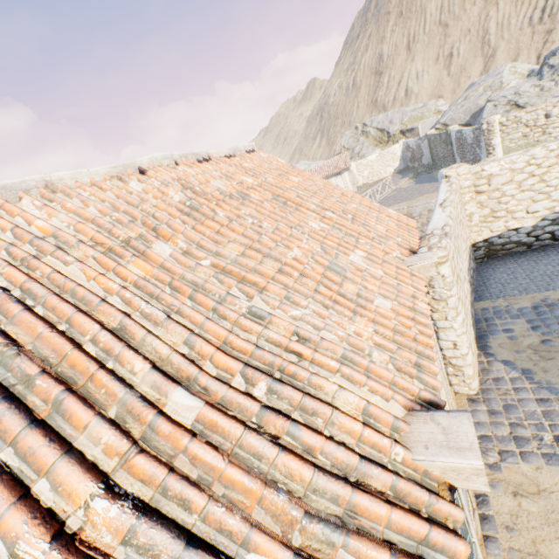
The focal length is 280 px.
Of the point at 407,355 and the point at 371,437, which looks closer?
the point at 371,437

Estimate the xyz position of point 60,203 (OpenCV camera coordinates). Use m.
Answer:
(-2.12, -0.74, 2.71)

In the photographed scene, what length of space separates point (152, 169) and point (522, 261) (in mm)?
10184

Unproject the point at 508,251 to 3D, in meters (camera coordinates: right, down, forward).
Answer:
(7.40, -0.89, 9.02)

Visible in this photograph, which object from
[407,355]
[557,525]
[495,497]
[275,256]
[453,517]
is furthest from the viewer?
[495,497]

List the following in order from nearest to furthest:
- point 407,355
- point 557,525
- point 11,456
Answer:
point 11,456 < point 407,355 < point 557,525

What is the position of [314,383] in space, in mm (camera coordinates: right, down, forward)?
(258, 762, 2041)

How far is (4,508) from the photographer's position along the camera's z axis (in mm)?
1065

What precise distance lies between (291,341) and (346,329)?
2.22ft

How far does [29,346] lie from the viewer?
1.61 metres

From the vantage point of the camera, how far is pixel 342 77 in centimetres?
7581

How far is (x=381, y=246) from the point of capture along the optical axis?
4449 mm

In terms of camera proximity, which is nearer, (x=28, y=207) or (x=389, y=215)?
(x=28, y=207)

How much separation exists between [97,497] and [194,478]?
1.33 ft

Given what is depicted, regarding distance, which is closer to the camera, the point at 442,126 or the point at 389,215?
the point at 389,215

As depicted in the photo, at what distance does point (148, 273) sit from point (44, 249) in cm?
77

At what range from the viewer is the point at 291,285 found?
2.86 m

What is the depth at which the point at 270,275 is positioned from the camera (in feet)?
9.45

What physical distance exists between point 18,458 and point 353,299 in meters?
2.71

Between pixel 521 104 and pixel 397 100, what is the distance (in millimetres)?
39990

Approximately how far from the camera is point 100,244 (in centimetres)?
245

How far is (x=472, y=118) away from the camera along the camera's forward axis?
2431 centimetres

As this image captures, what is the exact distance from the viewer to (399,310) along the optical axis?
3.14 metres
